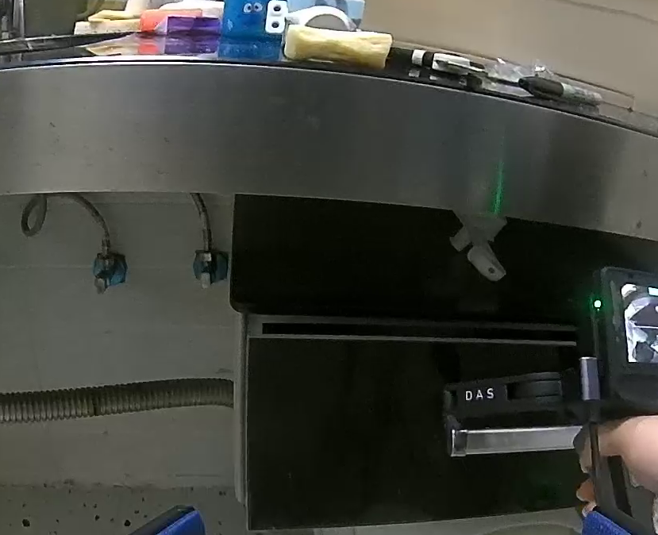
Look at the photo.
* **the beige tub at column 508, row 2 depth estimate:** 50.0 cm
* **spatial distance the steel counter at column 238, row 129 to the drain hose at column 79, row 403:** 52.2 cm
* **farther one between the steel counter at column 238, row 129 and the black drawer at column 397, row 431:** The black drawer
